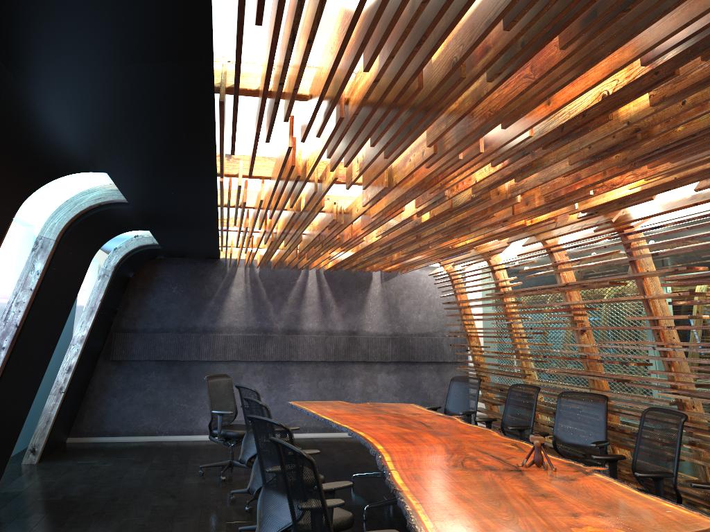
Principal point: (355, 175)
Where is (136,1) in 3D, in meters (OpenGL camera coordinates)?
(-0.85, 0.68, -2.37)

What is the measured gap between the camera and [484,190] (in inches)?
192

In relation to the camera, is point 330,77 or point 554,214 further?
point 554,214

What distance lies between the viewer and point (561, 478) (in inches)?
172

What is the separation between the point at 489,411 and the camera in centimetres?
961

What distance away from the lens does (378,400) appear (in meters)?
11.1

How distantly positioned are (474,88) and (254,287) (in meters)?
8.79

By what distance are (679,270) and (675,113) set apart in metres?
2.42

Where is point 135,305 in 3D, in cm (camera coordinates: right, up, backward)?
(-383, -228, -1062)

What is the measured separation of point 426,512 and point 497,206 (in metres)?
2.82

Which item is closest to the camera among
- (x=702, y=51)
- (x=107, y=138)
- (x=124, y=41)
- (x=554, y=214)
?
(x=702, y=51)

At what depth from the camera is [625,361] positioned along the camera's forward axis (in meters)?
5.97

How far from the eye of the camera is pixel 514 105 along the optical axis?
307 centimetres

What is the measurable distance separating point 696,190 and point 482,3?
3.10 meters

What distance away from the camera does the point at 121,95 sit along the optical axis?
10.9ft

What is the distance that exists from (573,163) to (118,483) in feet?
21.8

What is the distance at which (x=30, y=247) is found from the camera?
29.7ft

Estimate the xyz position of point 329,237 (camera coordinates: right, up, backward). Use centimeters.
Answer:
(-31, -78, -753)

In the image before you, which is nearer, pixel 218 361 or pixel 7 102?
pixel 7 102

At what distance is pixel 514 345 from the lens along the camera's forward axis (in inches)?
333

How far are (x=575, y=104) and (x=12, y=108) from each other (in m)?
3.10

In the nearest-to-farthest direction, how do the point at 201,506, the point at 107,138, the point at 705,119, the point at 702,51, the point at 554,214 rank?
the point at 702,51
the point at 705,119
the point at 107,138
the point at 554,214
the point at 201,506

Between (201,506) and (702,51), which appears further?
(201,506)
